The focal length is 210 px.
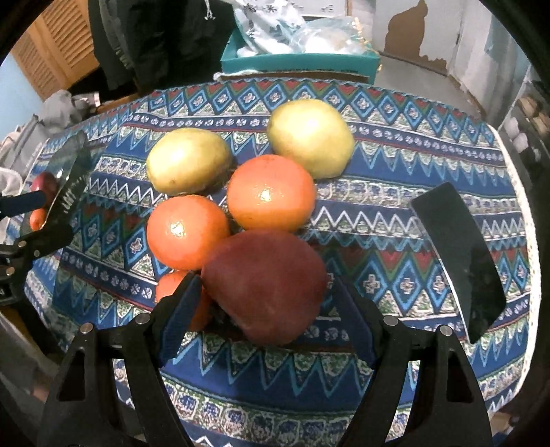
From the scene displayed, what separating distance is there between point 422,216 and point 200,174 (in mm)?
200

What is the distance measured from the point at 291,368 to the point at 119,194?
0.244 m

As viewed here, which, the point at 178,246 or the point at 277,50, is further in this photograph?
the point at 277,50

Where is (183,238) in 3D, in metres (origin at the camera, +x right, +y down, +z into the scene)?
(-0.052, 0.010, 0.127)

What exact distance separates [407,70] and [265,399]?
1.661 metres

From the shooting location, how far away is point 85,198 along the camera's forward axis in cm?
19.3

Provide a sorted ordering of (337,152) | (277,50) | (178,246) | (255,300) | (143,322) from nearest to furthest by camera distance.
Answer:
(143,322), (255,300), (178,246), (337,152), (277,50)

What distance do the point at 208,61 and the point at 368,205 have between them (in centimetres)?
65.4

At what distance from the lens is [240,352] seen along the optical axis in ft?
0.441

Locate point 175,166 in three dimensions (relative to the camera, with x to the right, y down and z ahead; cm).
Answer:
(-7.2, -4.4, 15.4)

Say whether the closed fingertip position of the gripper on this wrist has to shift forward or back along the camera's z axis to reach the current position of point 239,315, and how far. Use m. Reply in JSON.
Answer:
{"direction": "back", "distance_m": 0.033}

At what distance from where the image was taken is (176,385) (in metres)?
0.115

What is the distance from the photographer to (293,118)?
15.4 cm

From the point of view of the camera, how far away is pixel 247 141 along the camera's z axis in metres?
0.222

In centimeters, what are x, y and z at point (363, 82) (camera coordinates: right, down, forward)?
(22.0, -31.7, 36.5)

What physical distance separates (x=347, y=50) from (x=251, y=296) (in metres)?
0.515

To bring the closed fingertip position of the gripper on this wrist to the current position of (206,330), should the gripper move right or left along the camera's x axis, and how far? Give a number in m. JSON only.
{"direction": "left", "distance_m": 0.047}

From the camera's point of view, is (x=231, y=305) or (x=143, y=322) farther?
(x=231, y=305)

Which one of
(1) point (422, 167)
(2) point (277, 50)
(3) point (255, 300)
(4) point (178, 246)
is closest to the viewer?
(3) point (255, 300)

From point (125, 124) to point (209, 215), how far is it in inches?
9.18

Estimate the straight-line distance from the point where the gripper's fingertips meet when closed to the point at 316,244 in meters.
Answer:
0.062

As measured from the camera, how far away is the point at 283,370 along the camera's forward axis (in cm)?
12.3

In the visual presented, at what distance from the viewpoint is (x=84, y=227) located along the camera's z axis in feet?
0.590

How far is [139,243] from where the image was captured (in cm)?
18.3

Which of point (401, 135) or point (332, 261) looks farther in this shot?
point (401, 135)

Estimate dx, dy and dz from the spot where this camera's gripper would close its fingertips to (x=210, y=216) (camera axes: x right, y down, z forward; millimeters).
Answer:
(-37, -40, 6)

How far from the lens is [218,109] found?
0.797ft
